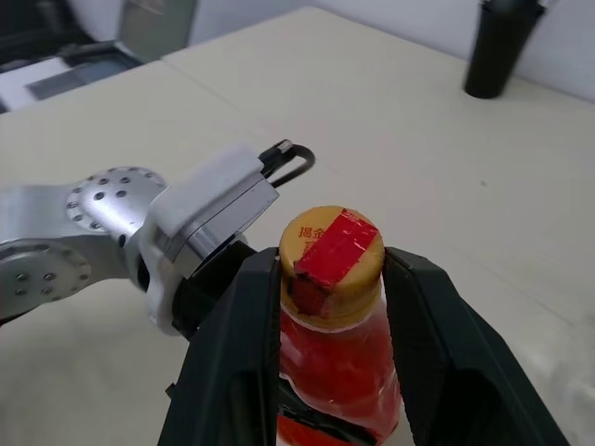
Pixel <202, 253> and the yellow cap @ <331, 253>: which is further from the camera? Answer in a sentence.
Of pixel <202, 253> and the yellow cap @ <331, 253>, the camera is farther from pixel <202, 253>.
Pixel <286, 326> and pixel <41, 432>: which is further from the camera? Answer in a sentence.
Of pixel <286, 326> and pixel <41, 432>, the camera is farther from pixel <41, 432>.
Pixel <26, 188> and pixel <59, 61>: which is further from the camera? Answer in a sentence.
Of pixel <26, 188> and pixel <59, 61>, the camera is farther from pixel <59, 61>.
